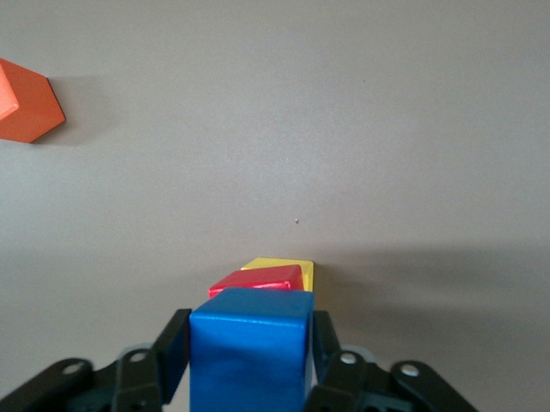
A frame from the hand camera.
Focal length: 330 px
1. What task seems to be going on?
Gripping or stacking coloured blocks
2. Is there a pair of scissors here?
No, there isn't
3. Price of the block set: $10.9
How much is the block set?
$10.9
4. Depth estimate for the red cube at column 256, row 281, please. (in cm)
18.1 cm
5. Is the blue cube at column 249, row 352 more distant from the camera than 20 cm?
No
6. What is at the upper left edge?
It is an orange block, partly cut off by the edge.
7. Estimate depth: pixel column 7, row 238. (in cm)
33.3 cm
